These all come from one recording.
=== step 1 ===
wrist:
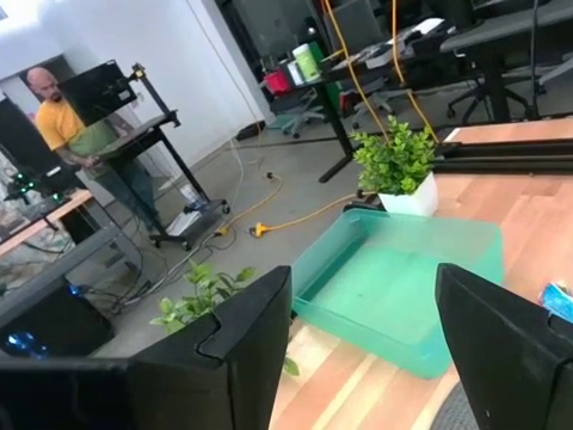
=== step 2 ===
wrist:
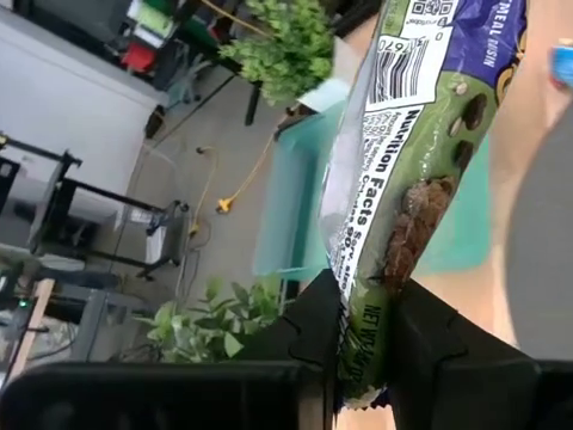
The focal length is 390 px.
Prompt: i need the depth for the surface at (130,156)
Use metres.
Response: around 4.97 metres

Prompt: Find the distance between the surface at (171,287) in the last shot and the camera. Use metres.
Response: around 3.17 metres

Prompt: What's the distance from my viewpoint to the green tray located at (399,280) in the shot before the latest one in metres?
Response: around 0.52 metres

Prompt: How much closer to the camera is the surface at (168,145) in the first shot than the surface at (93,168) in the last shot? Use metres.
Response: 1.24 metres

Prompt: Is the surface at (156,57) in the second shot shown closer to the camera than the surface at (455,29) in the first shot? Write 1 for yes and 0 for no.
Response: 0

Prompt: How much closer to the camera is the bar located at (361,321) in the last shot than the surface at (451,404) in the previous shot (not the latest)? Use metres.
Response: 0.27 metres

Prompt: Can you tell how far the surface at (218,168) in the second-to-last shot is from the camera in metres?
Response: around 5.05 metres

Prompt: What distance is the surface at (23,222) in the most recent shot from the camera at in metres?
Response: around 3.15 metres

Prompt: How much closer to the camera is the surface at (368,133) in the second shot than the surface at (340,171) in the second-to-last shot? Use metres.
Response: 3.11 metres

